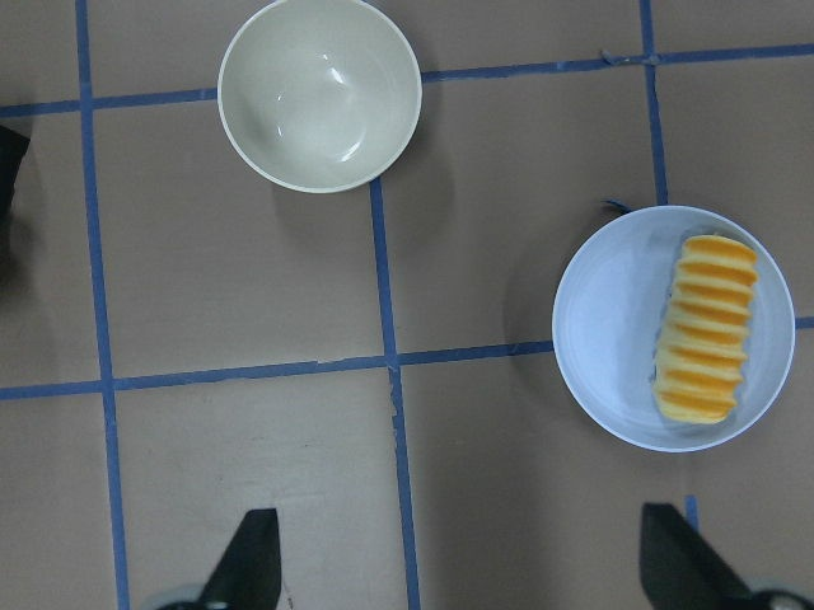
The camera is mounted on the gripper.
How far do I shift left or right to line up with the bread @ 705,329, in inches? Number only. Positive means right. +9
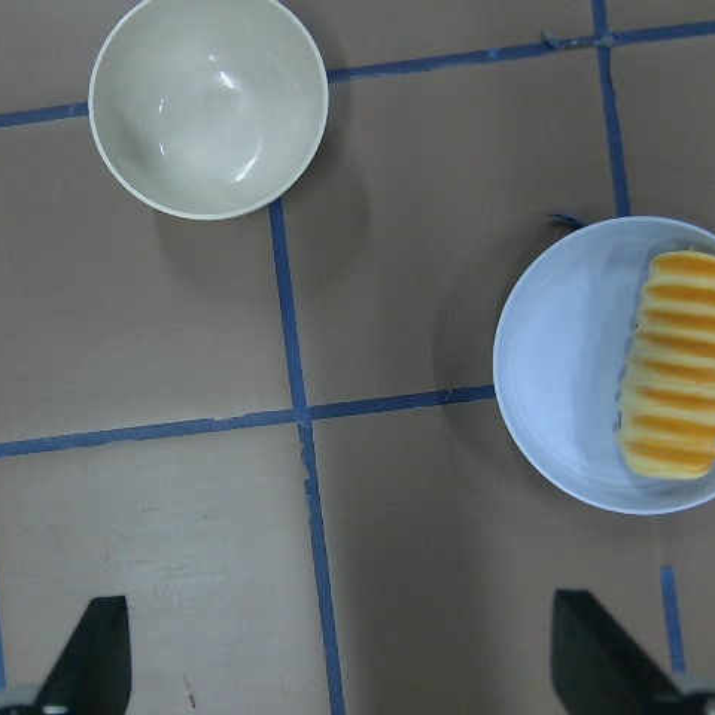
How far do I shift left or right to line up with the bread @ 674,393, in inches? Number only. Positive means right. +9
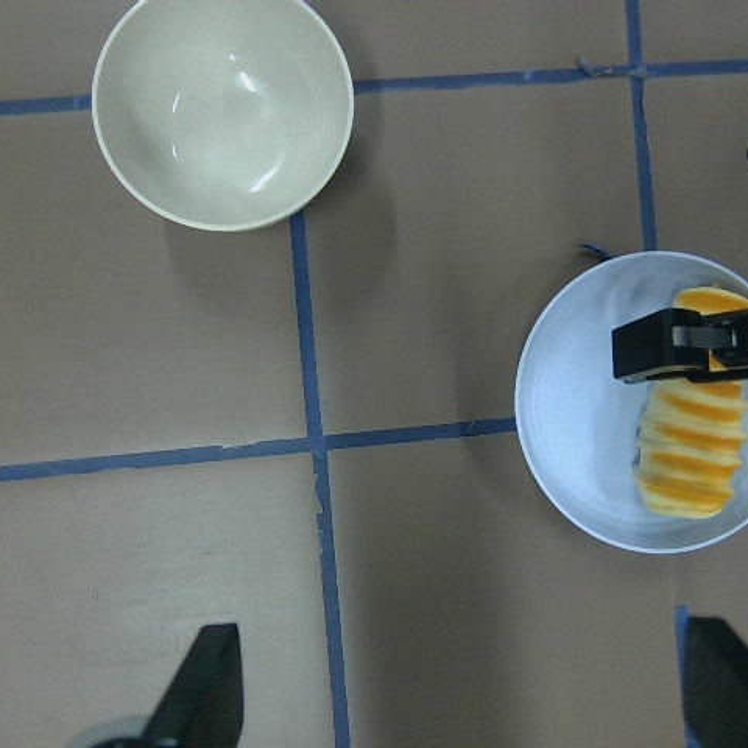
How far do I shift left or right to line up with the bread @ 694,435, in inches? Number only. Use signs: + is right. +7
